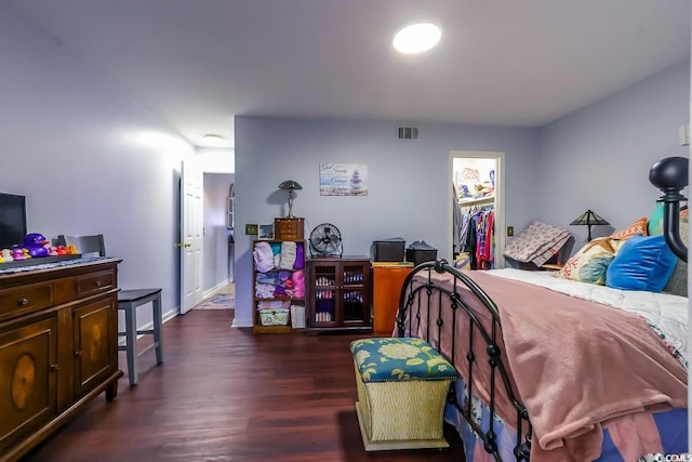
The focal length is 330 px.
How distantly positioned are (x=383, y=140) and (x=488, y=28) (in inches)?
76.4

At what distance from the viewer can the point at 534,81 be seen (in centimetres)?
287

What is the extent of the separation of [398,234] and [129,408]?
3020mm

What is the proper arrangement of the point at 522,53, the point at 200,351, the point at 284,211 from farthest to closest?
1. the point at 284,211
2. the point at 200,351
3. the point at 522,53

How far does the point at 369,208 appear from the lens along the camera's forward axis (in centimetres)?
399

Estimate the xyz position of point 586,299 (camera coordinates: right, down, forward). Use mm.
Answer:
(1182, 335, 1613)

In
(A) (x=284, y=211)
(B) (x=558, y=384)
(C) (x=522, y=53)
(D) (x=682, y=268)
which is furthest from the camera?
(A) (x=284, y=211)

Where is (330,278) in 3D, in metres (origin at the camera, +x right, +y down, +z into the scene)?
(-0.17, 0.52, 3.61)

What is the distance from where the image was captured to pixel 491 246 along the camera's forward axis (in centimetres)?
429

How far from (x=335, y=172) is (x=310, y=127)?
2.00 ft

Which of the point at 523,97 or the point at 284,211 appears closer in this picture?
the point at 523,97

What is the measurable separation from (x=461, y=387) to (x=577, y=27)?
231 centimetres

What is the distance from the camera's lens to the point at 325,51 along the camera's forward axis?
93.8 inches

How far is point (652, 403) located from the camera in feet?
3.34

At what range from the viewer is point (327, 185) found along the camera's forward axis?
3922 mm

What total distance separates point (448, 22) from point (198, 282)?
444cm

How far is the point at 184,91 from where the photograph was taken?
3.07 metres

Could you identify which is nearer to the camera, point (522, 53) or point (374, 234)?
point (522, 53)

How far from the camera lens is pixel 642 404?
39.8 inches

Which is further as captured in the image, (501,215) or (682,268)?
(501,215)

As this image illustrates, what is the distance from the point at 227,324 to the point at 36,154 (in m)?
2.46

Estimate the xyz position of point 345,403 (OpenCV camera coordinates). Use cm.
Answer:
(0, 110, 210)

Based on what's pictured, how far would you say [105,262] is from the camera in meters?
2.02
